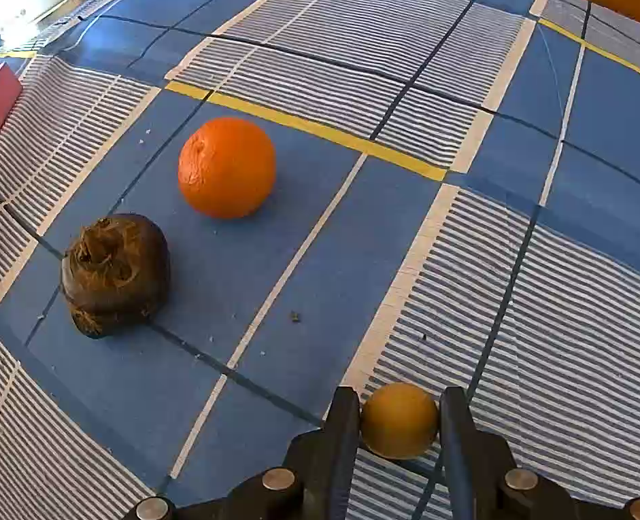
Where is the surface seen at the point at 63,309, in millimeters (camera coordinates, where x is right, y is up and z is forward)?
(-114, -19, 158)

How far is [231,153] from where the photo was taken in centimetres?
14.5

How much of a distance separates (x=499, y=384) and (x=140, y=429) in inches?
5.01

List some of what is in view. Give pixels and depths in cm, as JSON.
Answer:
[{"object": "small yellow-brown round fruit", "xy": [398, 419], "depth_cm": 10.9}, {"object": "blue checked cloth", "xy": [611, 221], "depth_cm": 14.5}, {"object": "dark brown fruit", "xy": [113, 273], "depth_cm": 13.8}]

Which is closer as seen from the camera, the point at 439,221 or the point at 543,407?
the point at 543,407

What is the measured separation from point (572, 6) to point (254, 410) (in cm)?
32.0

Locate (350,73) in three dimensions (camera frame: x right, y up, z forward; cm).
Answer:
(1.2, 9.6, 20.0)

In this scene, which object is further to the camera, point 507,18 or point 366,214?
point 507,18

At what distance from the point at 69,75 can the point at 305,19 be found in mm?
172

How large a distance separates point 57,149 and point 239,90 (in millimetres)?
115

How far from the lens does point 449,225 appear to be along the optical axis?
0.504ft

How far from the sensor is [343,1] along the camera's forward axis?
0.235m

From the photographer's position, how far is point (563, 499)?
60 millimetres

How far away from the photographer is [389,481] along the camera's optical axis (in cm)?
11.5

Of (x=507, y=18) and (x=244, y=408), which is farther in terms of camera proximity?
(x=507, y=18)

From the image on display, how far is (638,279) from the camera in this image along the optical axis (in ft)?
0.436

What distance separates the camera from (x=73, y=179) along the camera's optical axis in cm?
19.3

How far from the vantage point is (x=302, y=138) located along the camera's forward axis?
18.3 centimetres
